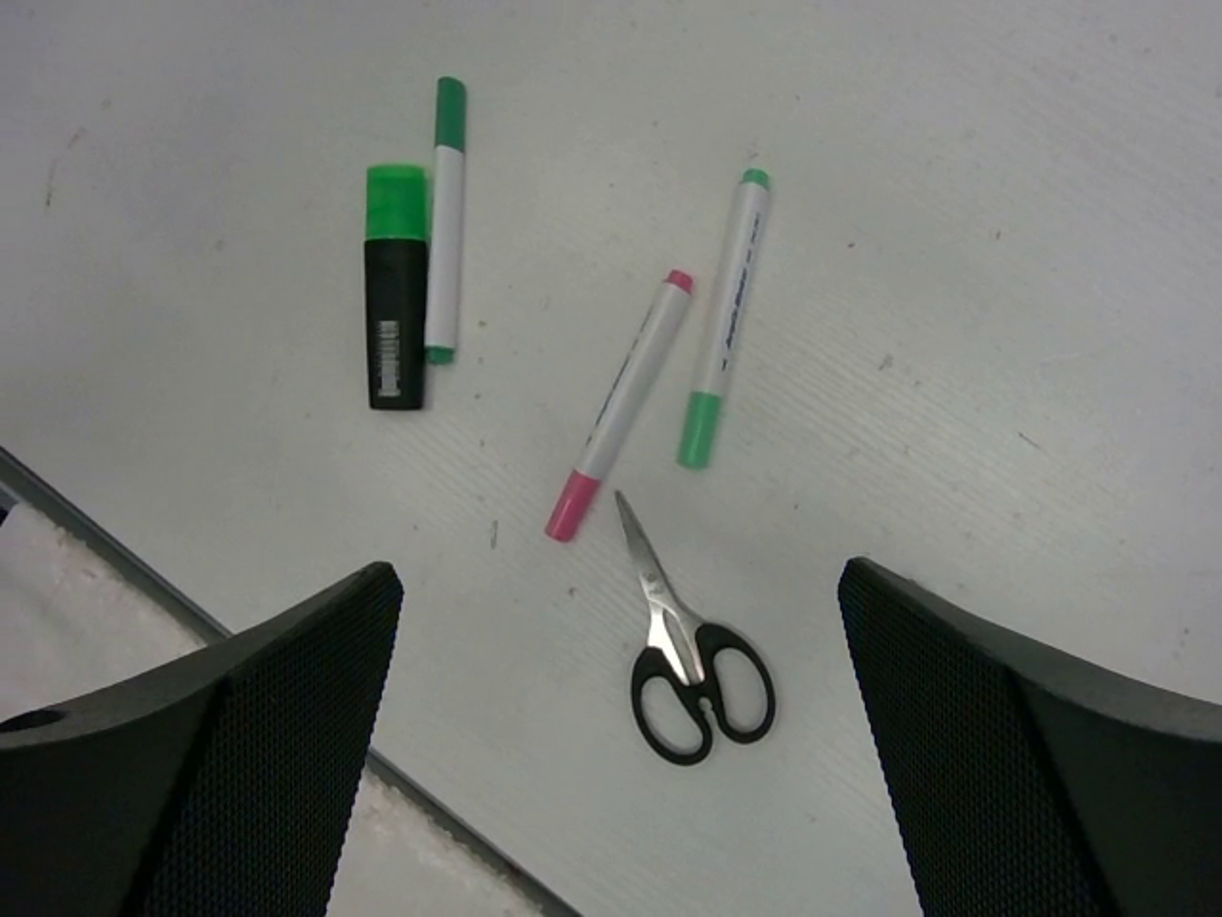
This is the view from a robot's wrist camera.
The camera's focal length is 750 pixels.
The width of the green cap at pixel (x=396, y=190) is 1.0 inches.
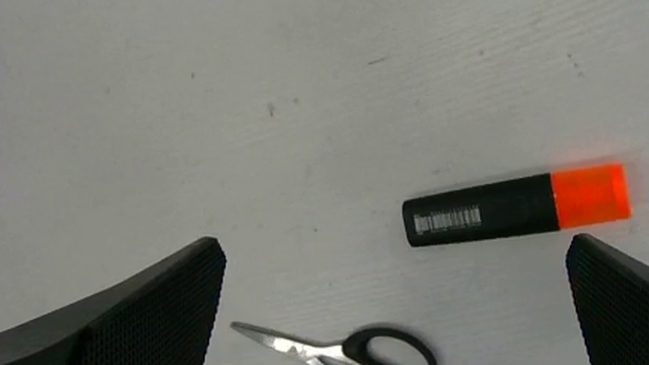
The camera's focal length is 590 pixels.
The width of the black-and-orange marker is 1.0 inches.
